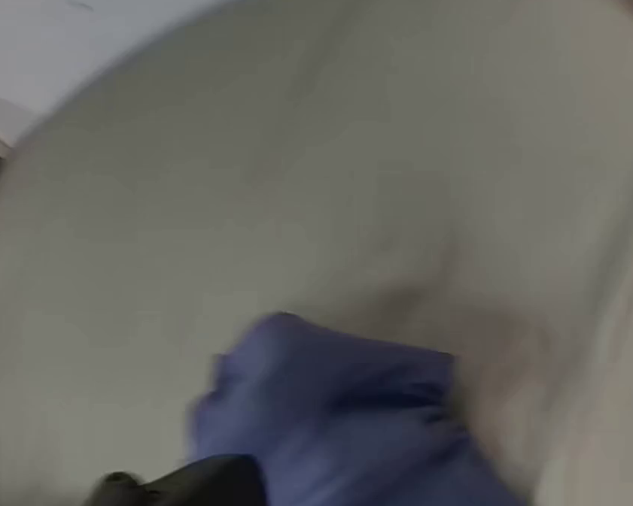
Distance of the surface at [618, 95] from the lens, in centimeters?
about 22.7 centimeters

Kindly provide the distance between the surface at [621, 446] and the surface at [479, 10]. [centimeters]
about 38.3 centimeters

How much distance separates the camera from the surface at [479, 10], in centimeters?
about 34.6 centimeters

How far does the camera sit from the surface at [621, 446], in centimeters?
about 13.5 centimeters

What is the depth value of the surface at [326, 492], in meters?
about 0.168 meters

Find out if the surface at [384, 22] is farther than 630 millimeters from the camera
no

